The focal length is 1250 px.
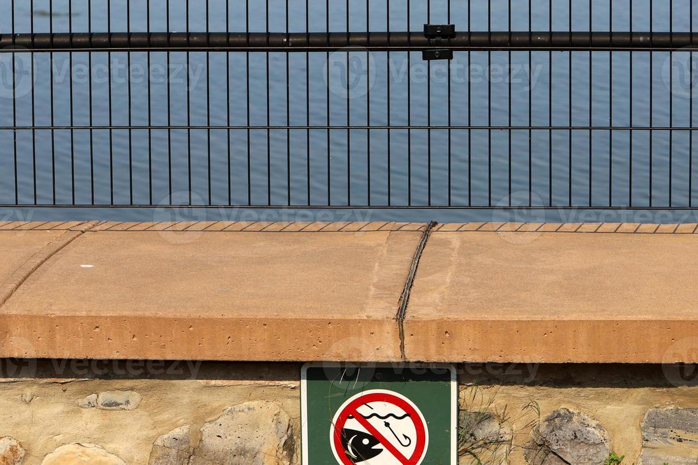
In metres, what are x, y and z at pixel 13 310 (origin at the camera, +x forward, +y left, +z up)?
(4.75, 1.26, -0.29)

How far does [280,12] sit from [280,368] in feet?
63.7

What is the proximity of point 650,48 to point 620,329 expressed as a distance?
1901 millimetres

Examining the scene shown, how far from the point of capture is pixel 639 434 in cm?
470

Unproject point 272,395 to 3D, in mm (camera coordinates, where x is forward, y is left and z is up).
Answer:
(4792, 293, -626)

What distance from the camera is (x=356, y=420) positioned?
4769 millimetres

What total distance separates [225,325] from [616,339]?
4.67ft

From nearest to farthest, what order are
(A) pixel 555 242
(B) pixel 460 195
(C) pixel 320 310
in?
(C) pixel 320 310 → (A) pixel 555 242 → (B) pixel 460 195

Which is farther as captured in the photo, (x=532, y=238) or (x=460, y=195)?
(x=460, y=195)

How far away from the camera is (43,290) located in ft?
16.4

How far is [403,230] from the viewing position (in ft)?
19.5

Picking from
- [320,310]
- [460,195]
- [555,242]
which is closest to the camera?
[320,310]

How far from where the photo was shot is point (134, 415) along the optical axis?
16.0 feet

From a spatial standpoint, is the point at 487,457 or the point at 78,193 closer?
the point at 487,457

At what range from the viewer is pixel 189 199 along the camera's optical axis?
5.94 m

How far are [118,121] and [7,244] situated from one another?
1528 cm

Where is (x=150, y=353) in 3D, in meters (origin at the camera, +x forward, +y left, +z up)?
(4.66, 0.74, -0.45)

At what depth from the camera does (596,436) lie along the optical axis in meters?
4.72

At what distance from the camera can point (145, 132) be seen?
2036 centimetres

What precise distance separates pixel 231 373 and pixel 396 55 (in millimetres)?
18358

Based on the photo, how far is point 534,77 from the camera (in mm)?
21691

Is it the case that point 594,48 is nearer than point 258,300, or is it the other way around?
point 258,300

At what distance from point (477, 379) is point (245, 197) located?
47.4 feet
